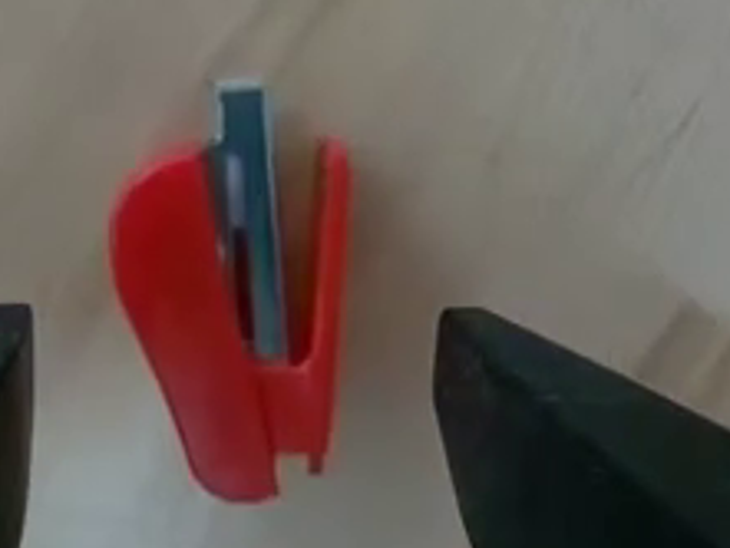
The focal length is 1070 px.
### How much is the distance from the small red stapler at pixel [203, 364] to the surface at [427, 11] in mm? Leave out the unit.
49

### Next, the distance between the surface at [371, 364] and the surface at [328, 354]. In mm, please. Leave out the unit.
13

### In this picture, how far from the camera is the small red stapler at pixel [203, 364] in mm? Leave out the unit.
119

